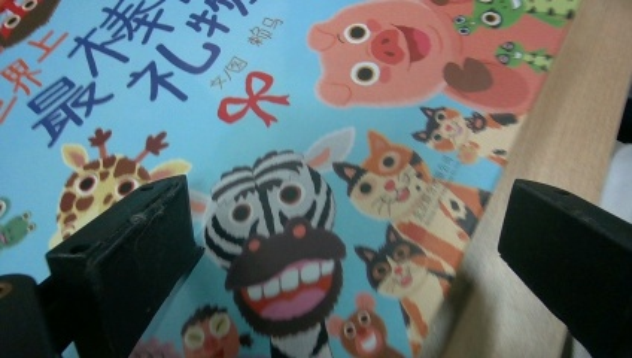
In camera coordinates, the spot at (198, 343) has a depth of 94 millimetres.
In camera coordinates, the spot at (352, 148) has a depth of 115 millimetres.
In camera coordinates, the spot at (365, 124) has a depth of 118 millimetres.
In camera coordinates, the spot at (333, 112) has a depth of 121 millimetres.
The spot at (333, 112) and the spot at (352, 148) sit about 16 millimetres from each other.
